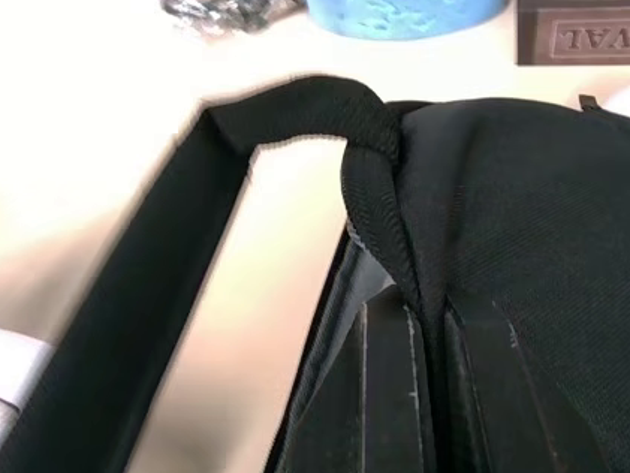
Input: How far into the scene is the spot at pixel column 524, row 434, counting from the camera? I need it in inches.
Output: Somewhere near 2.4 in.
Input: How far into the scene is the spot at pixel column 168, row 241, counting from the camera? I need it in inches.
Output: Somewhere near 4.6 in.
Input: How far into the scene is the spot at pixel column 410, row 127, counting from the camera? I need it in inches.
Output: Somewhere near 4.9 in.
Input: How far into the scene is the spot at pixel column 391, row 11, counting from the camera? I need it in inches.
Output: Somewhere near 15.0 in.
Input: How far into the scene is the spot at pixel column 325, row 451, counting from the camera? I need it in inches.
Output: Somewhere near 2.4 in.
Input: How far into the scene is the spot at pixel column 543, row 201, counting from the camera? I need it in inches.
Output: Somewhere near 4.8 in.
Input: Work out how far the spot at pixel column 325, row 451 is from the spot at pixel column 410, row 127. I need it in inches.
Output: About 3.2 in, straight-line.
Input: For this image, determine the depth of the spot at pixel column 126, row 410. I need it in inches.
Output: Roughly 4.2 in.
